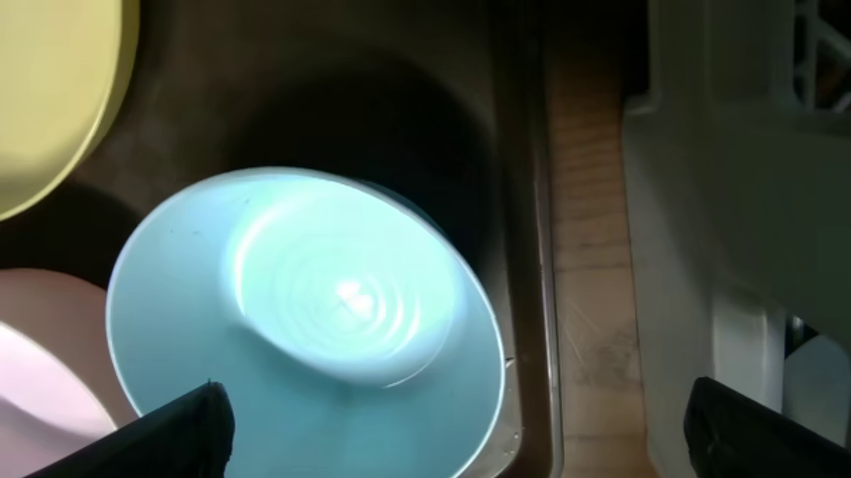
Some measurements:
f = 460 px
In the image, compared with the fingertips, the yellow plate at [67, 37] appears higher.
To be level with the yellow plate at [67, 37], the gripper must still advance 9 cm.
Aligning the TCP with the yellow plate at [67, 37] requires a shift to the left.
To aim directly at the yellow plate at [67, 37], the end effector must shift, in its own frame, up.
